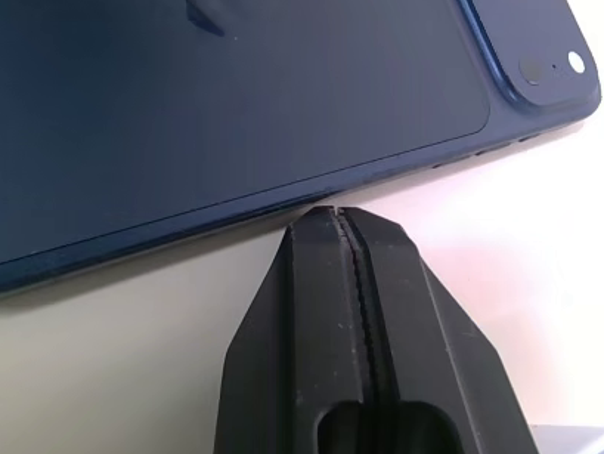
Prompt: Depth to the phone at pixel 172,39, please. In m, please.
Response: 0.091 m

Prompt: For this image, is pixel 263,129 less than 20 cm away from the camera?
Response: Yes

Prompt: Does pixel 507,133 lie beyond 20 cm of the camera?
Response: No

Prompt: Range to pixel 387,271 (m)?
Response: 0.072 m

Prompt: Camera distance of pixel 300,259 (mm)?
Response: 75 mm

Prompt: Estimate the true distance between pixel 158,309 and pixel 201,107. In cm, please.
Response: 3.2 cm

